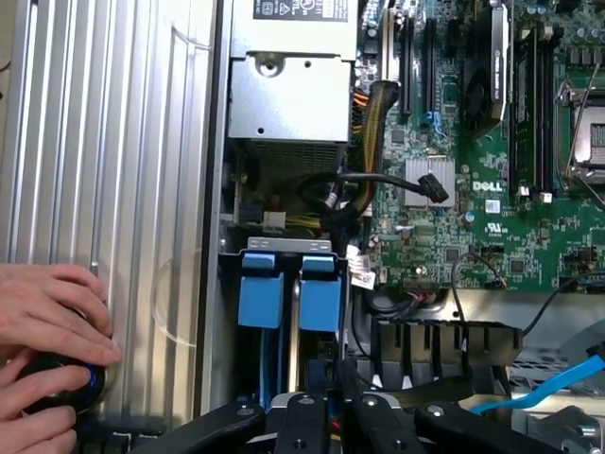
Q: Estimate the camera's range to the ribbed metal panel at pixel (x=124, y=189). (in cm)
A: about 37.0 cm
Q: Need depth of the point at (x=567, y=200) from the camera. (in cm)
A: about 33.8 cm
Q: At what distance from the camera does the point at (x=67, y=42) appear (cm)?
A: about 38.0 cm
